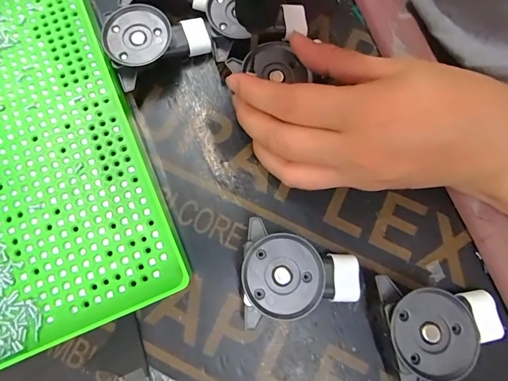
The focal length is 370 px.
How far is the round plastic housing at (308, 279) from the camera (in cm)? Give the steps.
Edges: (240, 273), (360, 273)
Real size ≈ 6.7 cm
Size in pixels = 360 - 240 = 120 px
Depth = focal length × real size / size in pixels = 370 × 6.7 / 120 = 20.7 cm
